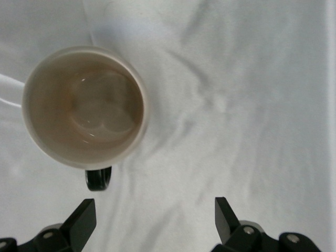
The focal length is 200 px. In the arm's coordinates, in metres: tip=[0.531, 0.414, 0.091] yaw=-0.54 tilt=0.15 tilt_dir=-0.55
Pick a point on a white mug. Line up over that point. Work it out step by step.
White mug: pixel (84, 107)
Spot straight below the gripper: (148, 166)
Error right in the image ≈ -0.072 m
Error up in the image ≈ 0.076 m
Image right, in the arm's axes = (cos(yaw), sin(yaw)) = (cos(-0.54), sin(-0.54)) = (0.858, -0.514)
Image up, in the arm's axes = (-sin(yaw), cos(yaw)) = (0.514, 0.858)
Move = error right × image right + error up × image up = -0.072 × (0.858, -0.514) + 0.076 × (0.514, 0.858) = (-0.023, 0.102) m
Target = tip + move = (0.531, 0.414) + (-0.023, 0.102) = (0.508, 0.516) m
Length of the move = √((-0.023)² + 0.102²) = 0.105 m
Lined up to begin with (within 0.02 m)? 0.105 ≥ 0.02, so no
